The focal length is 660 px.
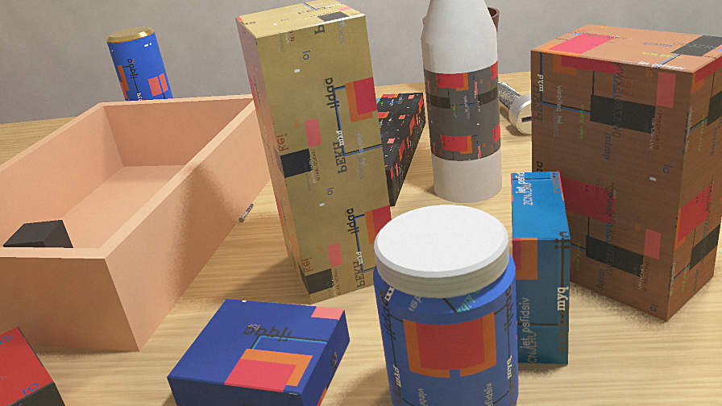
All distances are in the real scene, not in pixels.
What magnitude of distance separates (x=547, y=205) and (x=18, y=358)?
13.11 inches

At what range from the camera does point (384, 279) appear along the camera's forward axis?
1.031ft

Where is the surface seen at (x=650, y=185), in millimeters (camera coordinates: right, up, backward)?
(163, 10, -369)

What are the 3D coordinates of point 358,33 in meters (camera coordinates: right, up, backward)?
(-0.002, 0.102, -0.393)

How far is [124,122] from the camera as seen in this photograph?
70.5cm

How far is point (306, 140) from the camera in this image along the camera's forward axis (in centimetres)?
41.0

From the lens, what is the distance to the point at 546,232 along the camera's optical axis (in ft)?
1.134

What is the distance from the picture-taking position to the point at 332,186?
1.410 ft

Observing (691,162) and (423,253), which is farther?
(691,162)

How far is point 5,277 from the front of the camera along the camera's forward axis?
0.437 metres

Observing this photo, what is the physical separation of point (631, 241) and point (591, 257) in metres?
0.034

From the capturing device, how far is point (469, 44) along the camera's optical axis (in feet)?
1.632

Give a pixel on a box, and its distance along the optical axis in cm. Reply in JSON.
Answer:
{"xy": [262, 356], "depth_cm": 37.9}

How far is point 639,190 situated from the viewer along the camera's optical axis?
1.232ft

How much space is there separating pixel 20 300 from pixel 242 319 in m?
0.160

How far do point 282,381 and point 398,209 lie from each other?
242mm

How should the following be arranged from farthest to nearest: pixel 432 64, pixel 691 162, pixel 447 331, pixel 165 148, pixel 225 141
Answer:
1. pixel 165 148
2. pixel 225 141
3. pixel 432 64
4. pixel 691 162
5. pixel 447 331

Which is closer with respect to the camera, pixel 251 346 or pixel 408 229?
pixel 408 229

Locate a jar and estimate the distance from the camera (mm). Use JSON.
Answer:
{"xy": [447, 308], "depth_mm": 299}
